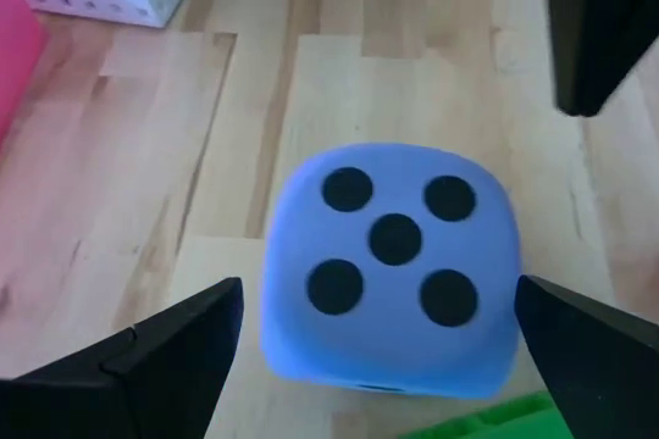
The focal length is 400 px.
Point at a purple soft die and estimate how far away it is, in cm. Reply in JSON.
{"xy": [376, 324], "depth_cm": 11.0}
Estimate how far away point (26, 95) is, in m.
0.256
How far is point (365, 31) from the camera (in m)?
0.275
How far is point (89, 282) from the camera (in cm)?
20.1
